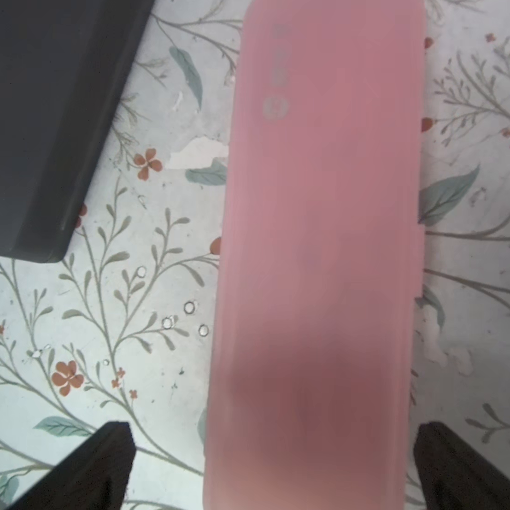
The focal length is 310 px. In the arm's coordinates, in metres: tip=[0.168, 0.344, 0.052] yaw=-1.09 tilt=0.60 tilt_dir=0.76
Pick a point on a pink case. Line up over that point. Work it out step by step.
Pink case: pixel (321, 233)
Spot straight below the gripper: (289, 410)
Gap right in the image ≈ 0.014 m
Gap up in the image ≈ 0.068 m
Image right, in the arm's axes = (cos(yaw), sin(yaw)) = (cos(-1.09), sin(-1.09)) = (0.462, -0.887)
Image up, in the arm's axes = (-sin(yaw), cos(yaw)) = (0.887, 0.462)
Move = gap right · image right + gap up · image up = 0.014 · (0.462, -0.887) + 0.068 · (0.887, 0.462) = (0.067, 0.019) m
New position = tip + move = (0.168, 0.344) + (0.067, 0.019) = (0.235, 0.363) m
Length of the move = √(0.067² + 0.019²) = 0.070 m
Lined up already (within 0.02 m)? 0.070 ≥ 0.02, so no
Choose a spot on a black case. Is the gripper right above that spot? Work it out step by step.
Black case: pixel (8, 158)
Spot straight below the gripper: (289, 410)
Gap right in the image ≈ -0.123 m
Gap up in the image ≈ 0.099 m
Image right, in the arm's axes = (cos(yaw), sin(yaw)) = (cos(-1.09), sin(-1.09)) = (0.462, -0.887)
Image up, in the arm's axes = (-sin(yaw), cos(yaw)) = (0.887, 0.462)
Move = gap right · image right + gap up · image up = -0.123 · (0.462, -0.887) + 0.099 · (0.887, 0.462) = (0.031, 0.155) m
New position = tip + move = (0.168, 0.344) + (0.031, 0.155) = (0.199, 0.499) m
Length of the move = √(0.031² + 0.155²) = 0.158 m
Lined up (within 0.02 m)? 0.158 ≥ 0.02, so no
